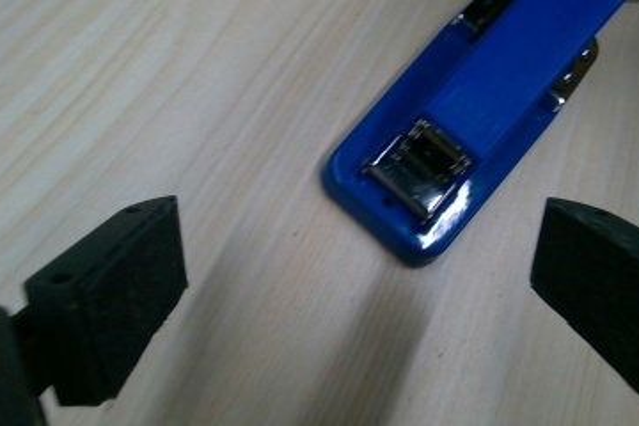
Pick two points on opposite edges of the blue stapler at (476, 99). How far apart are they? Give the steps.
Physical span: about 5.3 cm
Edges: (421, 53), (530, 144)
Apparent span = sqrt((530 - 421)^2 + (144 - 53)^2) = 142 px
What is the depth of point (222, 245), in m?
0.119
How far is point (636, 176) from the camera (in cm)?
16.3
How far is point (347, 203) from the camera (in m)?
0.126
